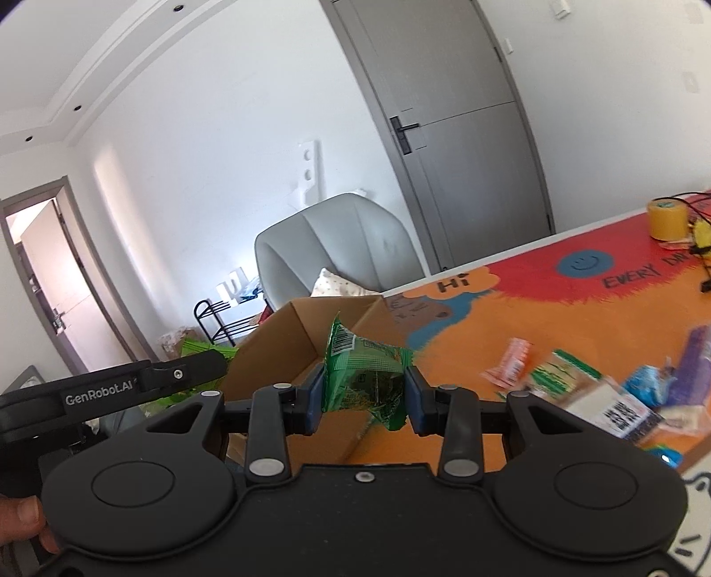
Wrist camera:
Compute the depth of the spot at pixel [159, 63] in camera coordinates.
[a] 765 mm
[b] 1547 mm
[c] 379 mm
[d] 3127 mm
[b]
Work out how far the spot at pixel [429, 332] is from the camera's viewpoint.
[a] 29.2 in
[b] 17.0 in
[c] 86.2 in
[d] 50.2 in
[b]
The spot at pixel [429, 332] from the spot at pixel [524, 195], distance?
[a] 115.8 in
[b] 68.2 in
[b]
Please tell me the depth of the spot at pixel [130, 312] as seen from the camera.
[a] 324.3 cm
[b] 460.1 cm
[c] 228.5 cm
[c]
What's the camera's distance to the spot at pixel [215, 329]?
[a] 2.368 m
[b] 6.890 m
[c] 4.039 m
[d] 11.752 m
[a]
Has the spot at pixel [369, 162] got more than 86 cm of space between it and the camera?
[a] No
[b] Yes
[b]
